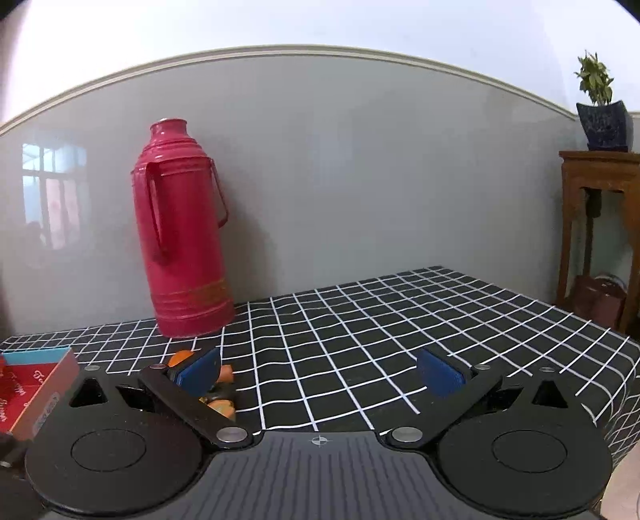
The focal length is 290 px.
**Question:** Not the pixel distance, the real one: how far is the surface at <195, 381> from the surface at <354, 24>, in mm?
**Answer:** Straight line: 824 millimeters.

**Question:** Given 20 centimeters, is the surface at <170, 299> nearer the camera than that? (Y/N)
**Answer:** N.

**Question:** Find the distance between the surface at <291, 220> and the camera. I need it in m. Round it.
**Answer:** Roughly 0.61 meters from the viewpoint.

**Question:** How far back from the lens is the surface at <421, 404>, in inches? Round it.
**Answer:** I'd say 10 inches.

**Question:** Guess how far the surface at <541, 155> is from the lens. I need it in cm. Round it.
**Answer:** Roughly 78 centimeters from the viewpoint.

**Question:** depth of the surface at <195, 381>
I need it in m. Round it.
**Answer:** It's roughly 0.10 meters from the lens.

